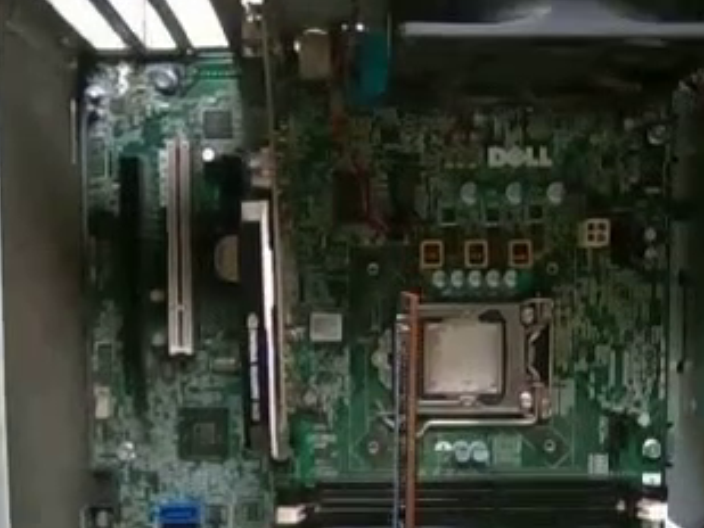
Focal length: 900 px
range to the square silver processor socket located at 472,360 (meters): 0.376
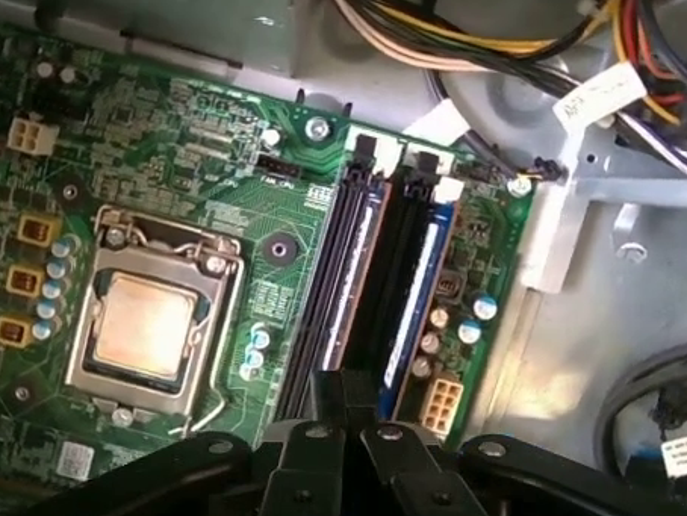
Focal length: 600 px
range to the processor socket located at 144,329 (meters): 0.203
